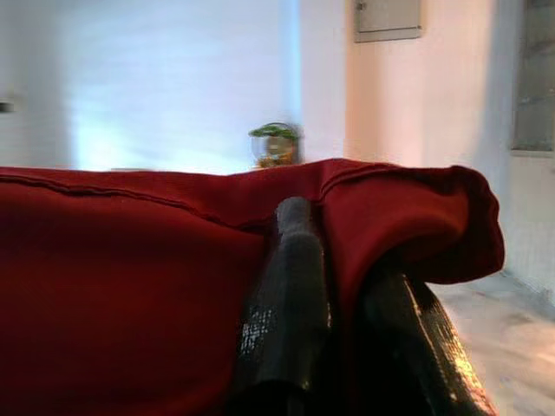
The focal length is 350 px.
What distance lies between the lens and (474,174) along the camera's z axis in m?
0.078

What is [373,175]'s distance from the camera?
8.6cm

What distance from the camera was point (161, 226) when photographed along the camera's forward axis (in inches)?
3.57

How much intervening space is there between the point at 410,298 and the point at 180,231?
0.059m

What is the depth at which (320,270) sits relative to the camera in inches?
2.40

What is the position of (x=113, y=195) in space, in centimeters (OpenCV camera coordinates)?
(-4.7, -0.2, 10.0)

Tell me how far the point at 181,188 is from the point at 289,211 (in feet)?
0.148

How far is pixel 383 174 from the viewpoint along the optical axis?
0.086 meters

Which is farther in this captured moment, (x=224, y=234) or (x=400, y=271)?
(x=224, y=234)

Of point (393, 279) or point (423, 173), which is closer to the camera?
point (393, 279)

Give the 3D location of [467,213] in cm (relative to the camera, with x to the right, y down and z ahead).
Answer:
(4.2, 0.2, 7.7)

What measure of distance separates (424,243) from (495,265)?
2.4 cm

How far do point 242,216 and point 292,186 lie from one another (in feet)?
0.059

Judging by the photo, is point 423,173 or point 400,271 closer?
point 400,271

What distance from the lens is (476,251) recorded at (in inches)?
3.08

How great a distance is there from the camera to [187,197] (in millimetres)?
107

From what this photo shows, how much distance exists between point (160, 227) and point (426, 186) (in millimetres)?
66

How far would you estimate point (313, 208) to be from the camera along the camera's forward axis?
0.082 meters

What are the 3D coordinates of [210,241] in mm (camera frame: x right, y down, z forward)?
(-18, 10, 93)

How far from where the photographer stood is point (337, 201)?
82mm

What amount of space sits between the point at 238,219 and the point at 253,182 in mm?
14
